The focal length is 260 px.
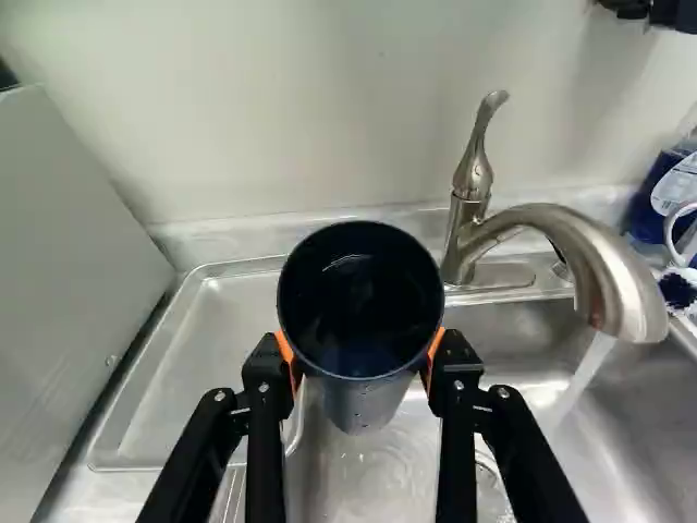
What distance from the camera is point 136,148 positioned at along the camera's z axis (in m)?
0.383

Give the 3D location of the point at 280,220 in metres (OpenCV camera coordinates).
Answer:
(-0.136, -0.090, 0.453)

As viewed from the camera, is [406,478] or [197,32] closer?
[197,32]

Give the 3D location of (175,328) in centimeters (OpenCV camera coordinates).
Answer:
(-28.6, 8.8, 40.6)

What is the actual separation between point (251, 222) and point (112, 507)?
39.0 centimetres

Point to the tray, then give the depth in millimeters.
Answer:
[200, 359], 372 millimeters

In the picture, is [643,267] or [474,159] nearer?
[643,267]

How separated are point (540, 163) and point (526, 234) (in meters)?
0.121

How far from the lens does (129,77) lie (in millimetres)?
323

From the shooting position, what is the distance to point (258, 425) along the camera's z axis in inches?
4.17

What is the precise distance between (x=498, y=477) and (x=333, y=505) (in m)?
0.264

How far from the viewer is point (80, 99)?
33.5cm

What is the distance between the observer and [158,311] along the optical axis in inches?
17.04

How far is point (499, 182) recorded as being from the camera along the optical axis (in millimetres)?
435

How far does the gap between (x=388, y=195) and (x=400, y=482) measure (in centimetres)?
47.1

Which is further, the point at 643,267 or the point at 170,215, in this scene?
the point at 170,215

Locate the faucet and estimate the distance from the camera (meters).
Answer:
(565,233), 0.196 meters

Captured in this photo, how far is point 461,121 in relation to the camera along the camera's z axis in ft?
1.216

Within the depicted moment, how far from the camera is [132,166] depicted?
1.310 ft
